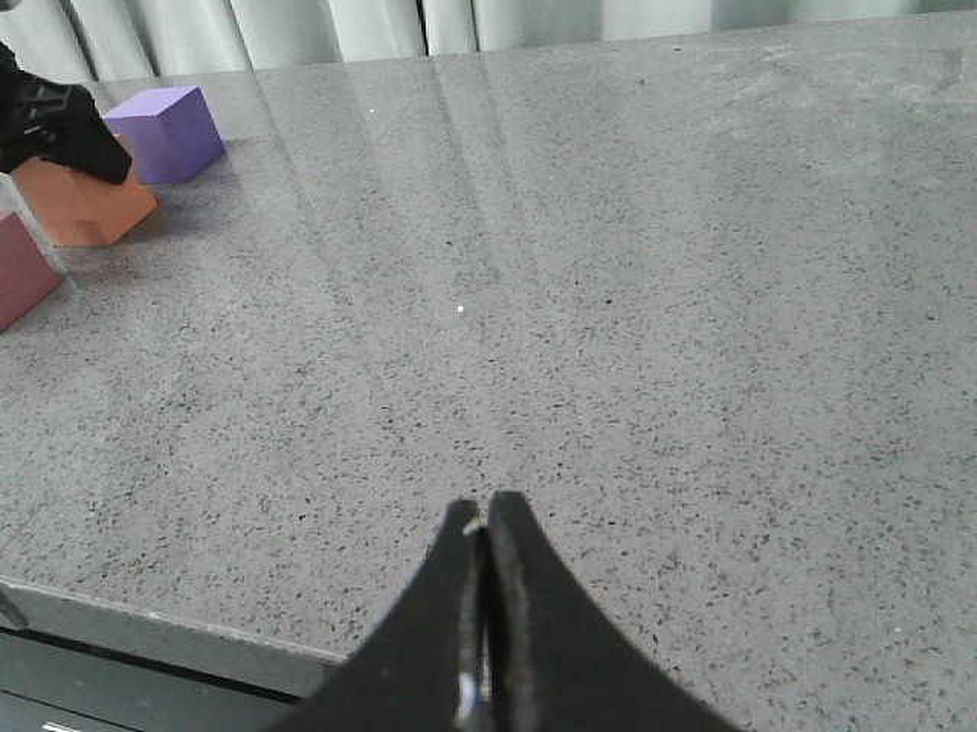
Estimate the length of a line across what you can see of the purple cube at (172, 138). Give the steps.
True size ~ 8.4 cm
Endpoints: (143, 90), (193, 174)
Size in the image = sqrt((193 - 143)**2 + (174 - 90)**2) = 98 px
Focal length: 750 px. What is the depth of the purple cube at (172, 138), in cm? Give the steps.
Distance = focal length * true size / size in the image = 750 * 8.4 / 98 = 64.3 cm
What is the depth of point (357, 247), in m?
0.497
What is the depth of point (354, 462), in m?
0.342
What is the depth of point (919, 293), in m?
0.362
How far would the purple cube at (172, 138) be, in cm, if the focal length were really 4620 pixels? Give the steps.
Distance = focal length * true size / size in the image = 4620 * 8.4 / 98 = 396.0 cm
